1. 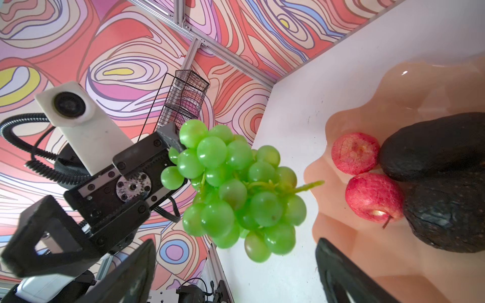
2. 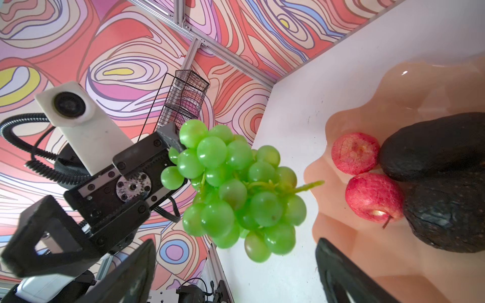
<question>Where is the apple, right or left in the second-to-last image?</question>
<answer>Right</answer>
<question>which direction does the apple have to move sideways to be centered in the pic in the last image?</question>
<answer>Left</answer>
